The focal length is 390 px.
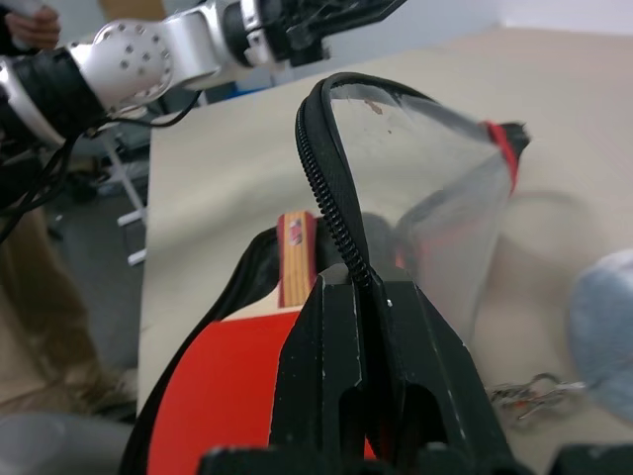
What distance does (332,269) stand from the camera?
8.4 centimetres

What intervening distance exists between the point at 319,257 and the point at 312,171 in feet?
0.567

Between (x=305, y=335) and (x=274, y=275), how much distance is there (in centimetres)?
20.1

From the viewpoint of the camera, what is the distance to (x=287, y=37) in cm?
27.6

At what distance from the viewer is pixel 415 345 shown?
0.208ft

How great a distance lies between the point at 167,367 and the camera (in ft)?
0.698

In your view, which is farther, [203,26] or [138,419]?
[203,26]

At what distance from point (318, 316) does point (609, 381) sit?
0.511ft

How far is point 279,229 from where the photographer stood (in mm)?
292

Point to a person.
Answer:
[39,288]

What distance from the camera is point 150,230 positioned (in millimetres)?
379

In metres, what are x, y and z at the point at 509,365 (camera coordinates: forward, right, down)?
(0.184, 0.093, 0.061)

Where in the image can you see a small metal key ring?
(524, 391)

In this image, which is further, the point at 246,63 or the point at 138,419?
the point at 246,63

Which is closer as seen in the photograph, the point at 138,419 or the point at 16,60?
the point at 138,419

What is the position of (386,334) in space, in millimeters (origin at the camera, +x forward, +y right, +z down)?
(66, 13, 16)

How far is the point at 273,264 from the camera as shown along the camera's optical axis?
0.907 ft

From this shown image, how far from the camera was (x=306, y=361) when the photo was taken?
6.3cm

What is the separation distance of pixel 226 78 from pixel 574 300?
0.931 ft
